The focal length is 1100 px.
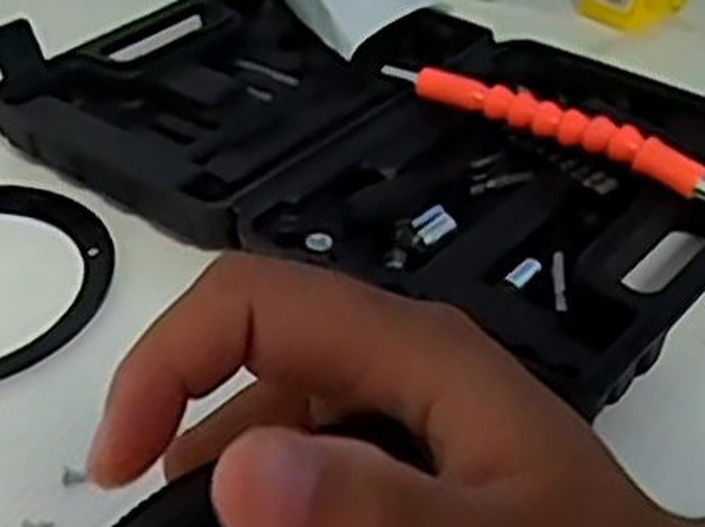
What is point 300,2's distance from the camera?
0.625 m

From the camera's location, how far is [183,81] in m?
0.557

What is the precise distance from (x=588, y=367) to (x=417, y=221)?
0.116 m

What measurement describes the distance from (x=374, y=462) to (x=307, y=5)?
0.490 m

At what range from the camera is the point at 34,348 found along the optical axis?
43.3cm

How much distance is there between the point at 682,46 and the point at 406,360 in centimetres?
51.5

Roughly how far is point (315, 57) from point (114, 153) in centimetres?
16.3

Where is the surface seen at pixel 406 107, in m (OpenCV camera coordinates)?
(0.025, -0.071, 0.506)

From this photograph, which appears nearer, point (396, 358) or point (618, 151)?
point (396, 358)

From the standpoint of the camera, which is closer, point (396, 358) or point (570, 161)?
point (396, 358)

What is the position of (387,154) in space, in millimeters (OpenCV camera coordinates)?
(16, -48, 488)

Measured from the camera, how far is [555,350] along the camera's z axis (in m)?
0.396

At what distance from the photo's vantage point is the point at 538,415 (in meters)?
0.187

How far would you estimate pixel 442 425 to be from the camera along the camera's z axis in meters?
0.181

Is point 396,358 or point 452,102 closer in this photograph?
point 396,358

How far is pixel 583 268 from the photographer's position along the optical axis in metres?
0.416

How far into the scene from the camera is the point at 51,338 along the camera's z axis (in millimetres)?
437

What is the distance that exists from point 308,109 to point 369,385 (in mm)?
383

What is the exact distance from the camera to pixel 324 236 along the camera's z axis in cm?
44.3

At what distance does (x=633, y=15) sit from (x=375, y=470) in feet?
1.783

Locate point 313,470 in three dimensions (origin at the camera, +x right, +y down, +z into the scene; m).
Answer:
(-0.005, 0.029, 0.154)

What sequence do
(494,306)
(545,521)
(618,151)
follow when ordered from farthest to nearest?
(618,151), (494,306), (545,521)

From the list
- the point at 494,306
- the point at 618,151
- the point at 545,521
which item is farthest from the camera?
the point at 618,151
